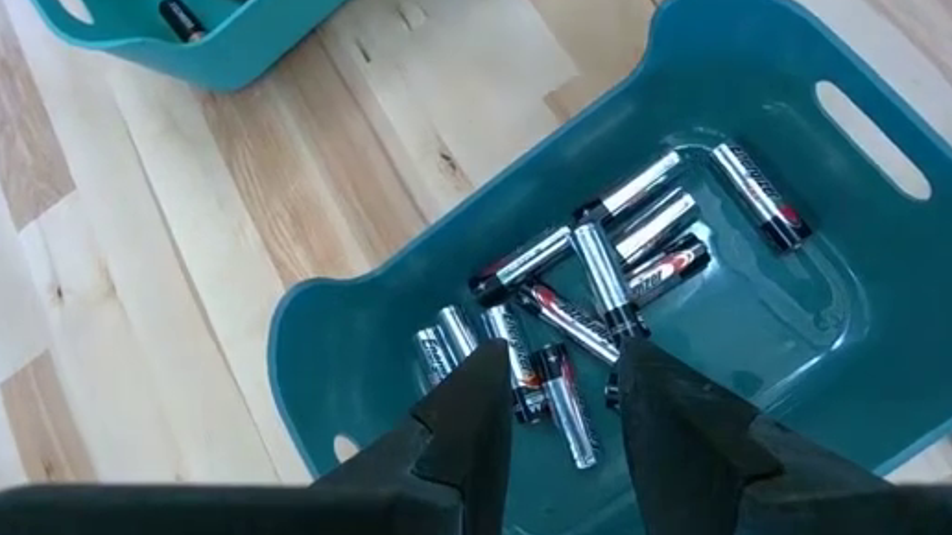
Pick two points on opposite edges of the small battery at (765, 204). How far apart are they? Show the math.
True size ≈ 4.9 cm
Edge pixels: (717, 146), (800, 246)
Size in pixels = √((800 - 717)² + (246 - 146)²) = 130 px
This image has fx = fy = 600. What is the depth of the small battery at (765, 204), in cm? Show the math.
Depth = focal length × true size / size in pixels = 600 × 4.9 / 130 = 22.6 cm
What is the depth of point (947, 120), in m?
0.230
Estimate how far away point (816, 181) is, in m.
0.219
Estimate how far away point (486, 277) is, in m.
0.253
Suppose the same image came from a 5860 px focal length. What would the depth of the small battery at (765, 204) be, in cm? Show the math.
Depth = focal length × true size / size in pixels = 5860 × 4.9 / 130 = 220.9 cm
